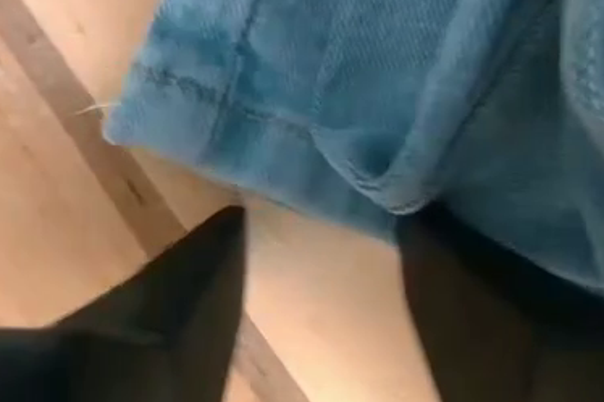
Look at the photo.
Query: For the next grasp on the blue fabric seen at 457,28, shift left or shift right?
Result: right
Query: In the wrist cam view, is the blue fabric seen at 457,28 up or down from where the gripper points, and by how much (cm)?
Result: 4.2 centimetres up
